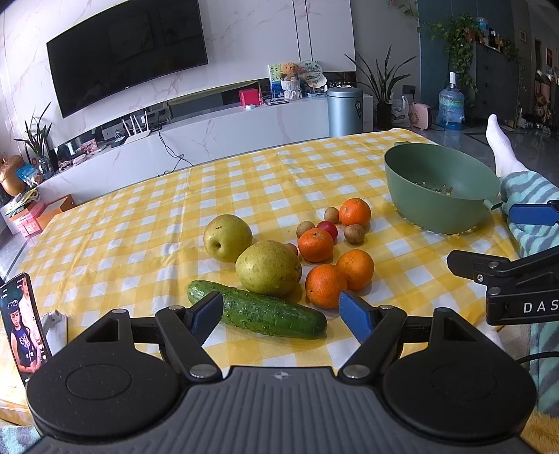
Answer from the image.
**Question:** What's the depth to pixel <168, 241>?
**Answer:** about 15.3 in

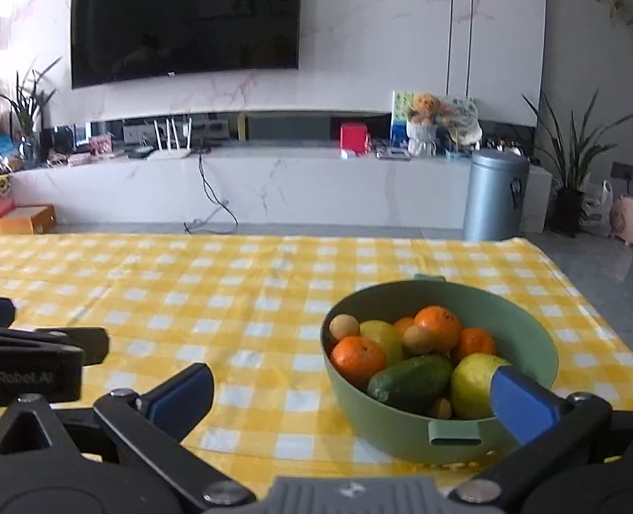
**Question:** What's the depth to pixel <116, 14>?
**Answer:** about 66.6 in

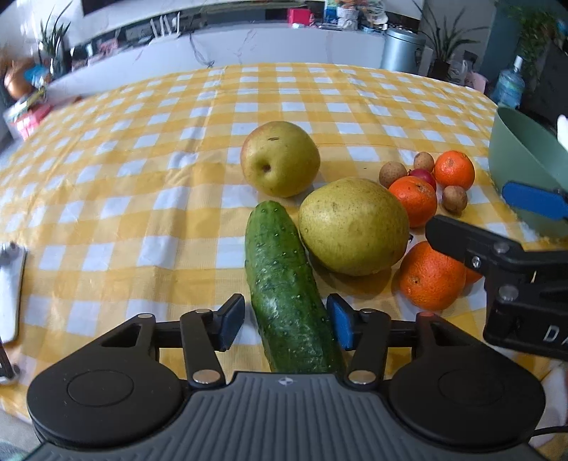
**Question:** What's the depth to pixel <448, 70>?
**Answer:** about 55.5 in

